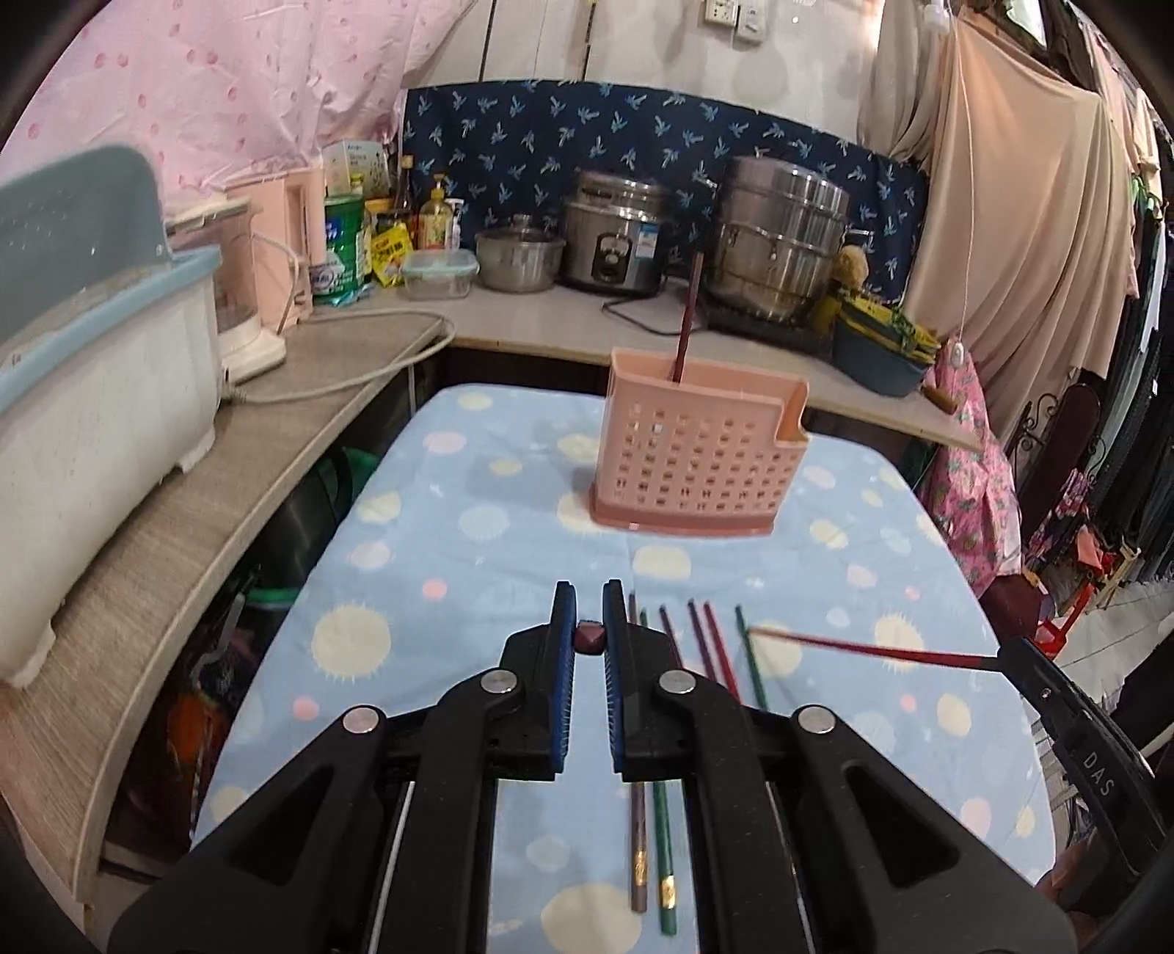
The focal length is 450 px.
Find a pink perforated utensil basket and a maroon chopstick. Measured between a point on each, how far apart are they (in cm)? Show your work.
Pink perforated utensil basket: pixel (703, 455), depth ~ 36.2 cm
Maroon chopstick: pixel (711, 621), depth ~ 33.0 cm
Offset in the image plane ~ 13.0 cm
Depth offset = 36.2 - 33.0 = 3.2 cm
Distance = sqrt(offset in the image plane**2 + depth offset**2) = sqrt(13.0**2 + 3.2**2) = 13.4 cm
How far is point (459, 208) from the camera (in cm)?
103.6
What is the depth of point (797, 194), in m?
0.64
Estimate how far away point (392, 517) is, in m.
0.38
